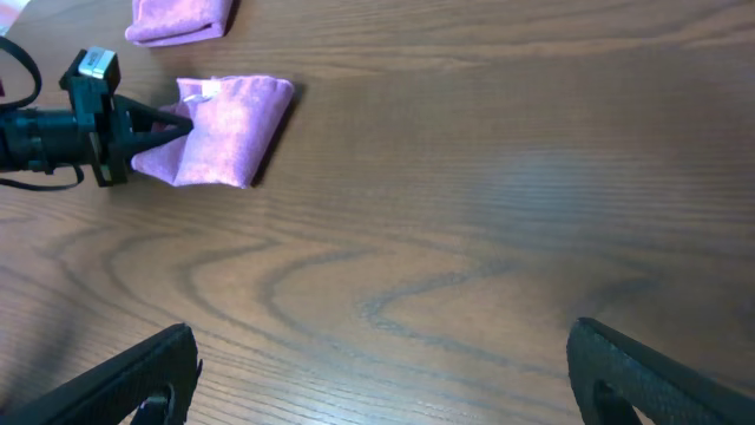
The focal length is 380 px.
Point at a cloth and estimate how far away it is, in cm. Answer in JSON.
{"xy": [234, 106], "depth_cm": 37.7}
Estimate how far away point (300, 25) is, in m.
0.448
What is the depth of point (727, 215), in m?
0.231
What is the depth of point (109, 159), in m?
0.369
